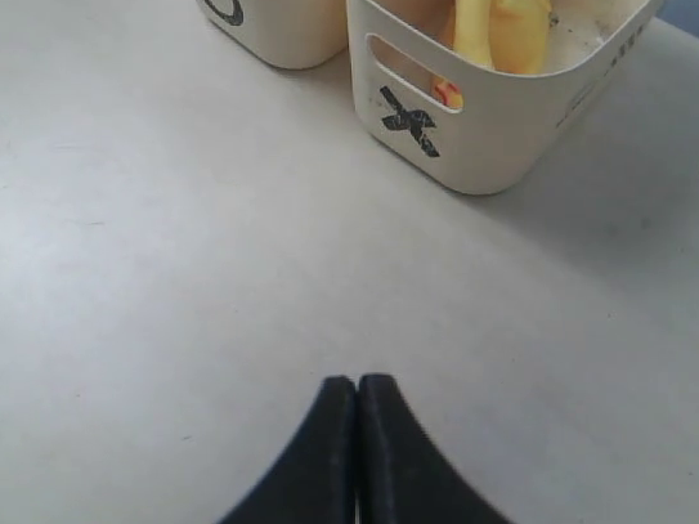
Camera-wise, the spot at x=171, y=520 or the spot at x=129, y=260, which is closer? Use a full sentence.
Answer:
Looking at the spot at x=171, y=520 and the spot at x=129, y=260, what sits nearer the lens is the spot at x=171, y=520.
Camera distance of the spot at x=335, y=240? Use a full sentence.
Answer:
The picture puts the spot at x=335, y=240 at a depth of 0.474 meters.
Please determine how far apart the spot at x=335, y=240 and the spot at x=129, y=260 are. Use a full sentence.
Answer:
Measured in 3D, the distance from the spot at x=335, y=240 to the spot at x=129, y=260 is 0.151 meters.
Q: distance between the spot at x=171, y=520 and the spot at x=664, y=337? Use a full sentence.
Answer:
Between the spot at x=171, y=520 and the spot at x=664, y=337, the distance is 0.341 meters.
How far is the spot at x=317, y=274 from where the picture was taken? Use a full sentence.
Answer:
The camera sees the spot at x=317, y=274 at a depth of 0.460 meters.
Work out how far the spot at x=632, y=247 is from the camera's viewpoint. Use a full sentence.
Answer:
The picture puts the spot at x=632, y=247 at a depth of 0.469 meters.
